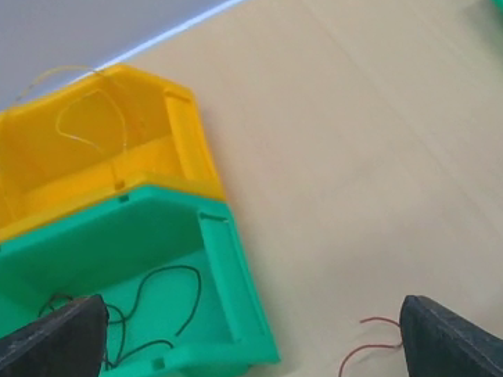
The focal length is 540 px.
To group a napkin with the green plastic bin located at column 108, row 250, which side of the photo, left or right, should it be placed on? Answer: left
After a horizontal flip (left swapped with right), which half of the image would the yellow bin located at column 121, row 129 be in, right or left? Answer: right
